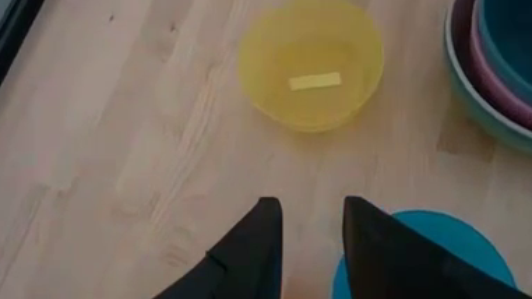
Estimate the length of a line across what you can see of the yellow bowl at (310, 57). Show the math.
Actual size ≈ 12.0 cm
Edges: (239, 64), (381, 64)
Apparent size = 381 - 239 = 142 px
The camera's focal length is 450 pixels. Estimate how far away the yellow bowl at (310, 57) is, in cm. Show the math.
Distance = focal length · actual size / apparent size = 450 · 12.0 / 142 = 38.0 cm
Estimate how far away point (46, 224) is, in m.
0.407
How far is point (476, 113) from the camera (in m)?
0.321
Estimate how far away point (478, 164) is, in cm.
36.2
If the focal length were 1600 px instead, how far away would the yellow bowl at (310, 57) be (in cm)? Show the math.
Distance = focal length · actual size / apparent size = 1600 · 12.0 / 142 = 135.2 cm
